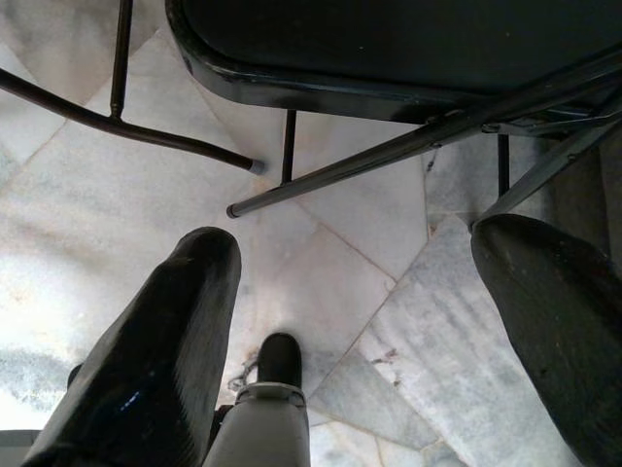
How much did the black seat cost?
I can't tell from the photo.
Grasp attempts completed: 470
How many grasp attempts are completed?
470 grasp attempts
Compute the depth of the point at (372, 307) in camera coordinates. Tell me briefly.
Around 0.664 m.
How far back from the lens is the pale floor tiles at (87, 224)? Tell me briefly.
Approximately 0.661 m.
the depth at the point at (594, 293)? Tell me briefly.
About 0.064 m from the camera.
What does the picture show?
A view down past two dark gripper fingers to a pale marble-like tiled floor, with a black padded seat and dark metal legs at the top.
